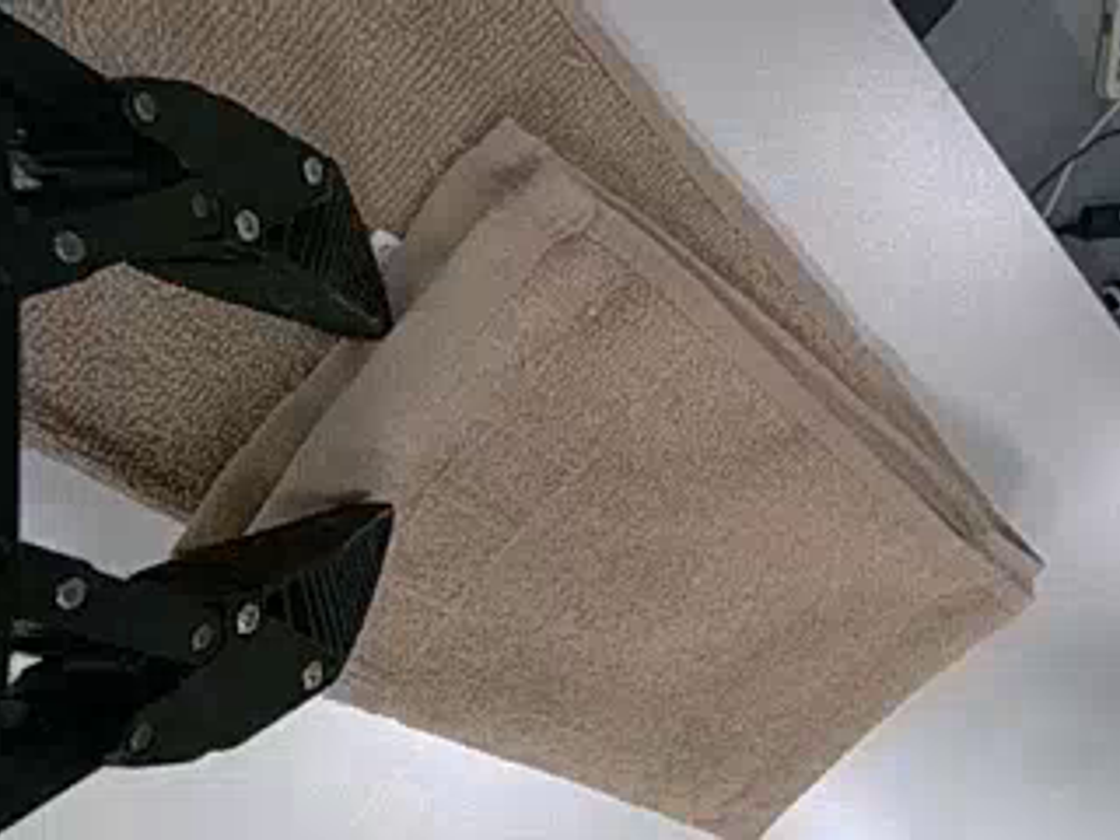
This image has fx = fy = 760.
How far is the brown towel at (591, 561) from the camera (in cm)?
26.5
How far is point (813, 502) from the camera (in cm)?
26.9
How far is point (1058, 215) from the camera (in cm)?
123.1
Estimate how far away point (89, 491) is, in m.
0.200
